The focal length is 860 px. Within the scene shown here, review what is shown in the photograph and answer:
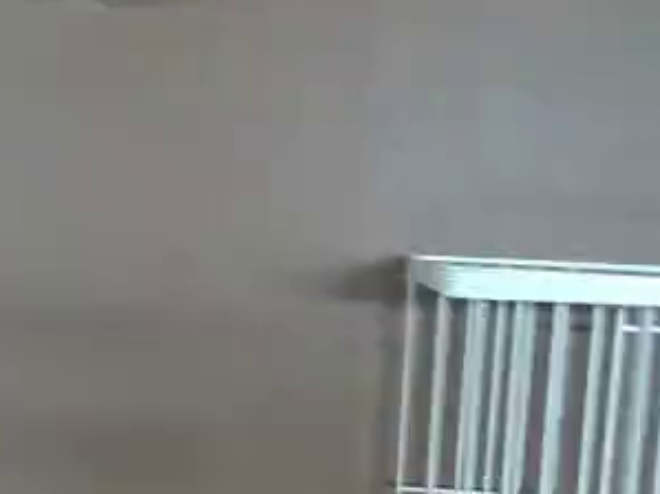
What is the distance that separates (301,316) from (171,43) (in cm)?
19.6

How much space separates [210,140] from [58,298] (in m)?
0.147

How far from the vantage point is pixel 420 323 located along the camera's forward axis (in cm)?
56.7

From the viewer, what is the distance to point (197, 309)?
1.857ft

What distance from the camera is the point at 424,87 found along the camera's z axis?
0.566m

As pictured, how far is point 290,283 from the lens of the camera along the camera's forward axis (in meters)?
0.567

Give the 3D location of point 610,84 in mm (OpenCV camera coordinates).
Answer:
(177, -101, 568)

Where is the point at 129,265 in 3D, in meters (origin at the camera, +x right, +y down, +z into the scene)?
(-0.134, 0.013, 0.565)

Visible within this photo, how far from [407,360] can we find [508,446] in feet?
0.292

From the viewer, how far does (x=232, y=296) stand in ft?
1.858

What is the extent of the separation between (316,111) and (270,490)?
25.5cm

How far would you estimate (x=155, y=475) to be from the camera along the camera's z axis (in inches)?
22.34

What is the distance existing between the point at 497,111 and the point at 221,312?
0.221 metres

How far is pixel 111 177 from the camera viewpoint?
22.18 inches

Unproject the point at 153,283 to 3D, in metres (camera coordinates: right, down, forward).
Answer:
(-0.118, 0.025, 0.565)

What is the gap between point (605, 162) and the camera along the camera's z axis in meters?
0.569

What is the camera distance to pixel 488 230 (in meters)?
0.568

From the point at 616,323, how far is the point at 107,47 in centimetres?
37.5
